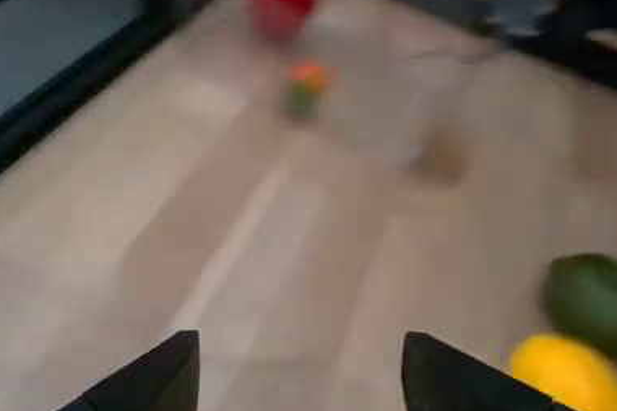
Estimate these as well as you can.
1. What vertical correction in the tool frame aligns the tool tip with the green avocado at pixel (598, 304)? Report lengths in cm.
Down 8.0 centimetres
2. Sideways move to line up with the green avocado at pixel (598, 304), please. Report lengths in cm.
Right 20.0 centimetres
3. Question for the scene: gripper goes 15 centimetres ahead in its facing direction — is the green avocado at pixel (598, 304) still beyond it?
Yes
